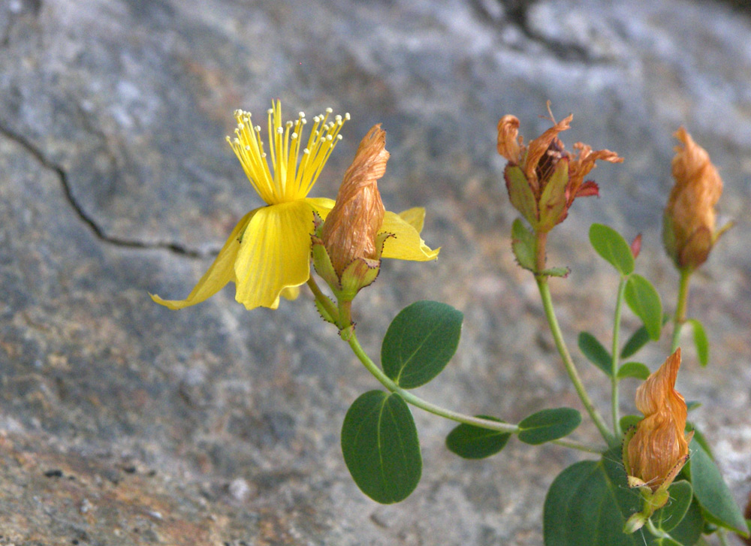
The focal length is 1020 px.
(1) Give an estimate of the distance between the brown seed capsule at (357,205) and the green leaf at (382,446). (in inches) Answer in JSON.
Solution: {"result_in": 1}
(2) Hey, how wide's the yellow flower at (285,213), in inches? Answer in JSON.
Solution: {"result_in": 1}
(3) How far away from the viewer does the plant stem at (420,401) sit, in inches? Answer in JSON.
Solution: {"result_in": 4}
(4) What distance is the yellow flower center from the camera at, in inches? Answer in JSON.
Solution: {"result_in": 4}
